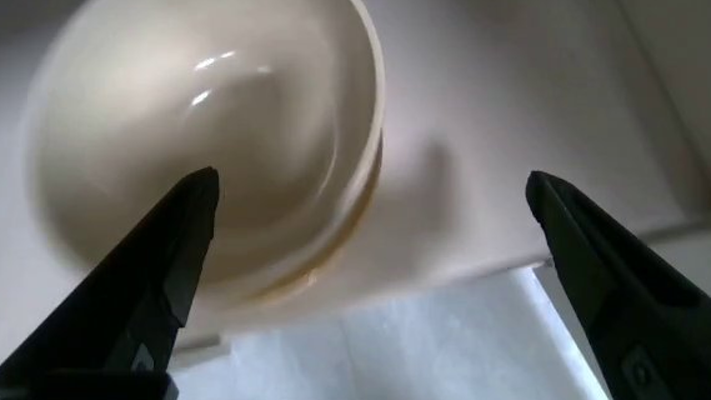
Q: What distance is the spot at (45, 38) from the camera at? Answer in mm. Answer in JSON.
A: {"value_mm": 281}
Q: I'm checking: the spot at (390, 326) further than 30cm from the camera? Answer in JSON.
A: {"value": true}
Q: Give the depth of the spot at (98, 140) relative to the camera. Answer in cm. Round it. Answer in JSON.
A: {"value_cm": 18}
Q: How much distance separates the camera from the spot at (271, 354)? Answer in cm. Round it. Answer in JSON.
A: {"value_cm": 62}
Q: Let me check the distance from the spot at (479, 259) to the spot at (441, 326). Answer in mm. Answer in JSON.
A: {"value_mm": 408}
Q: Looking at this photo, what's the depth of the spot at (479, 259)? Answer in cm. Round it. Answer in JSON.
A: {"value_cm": 21}
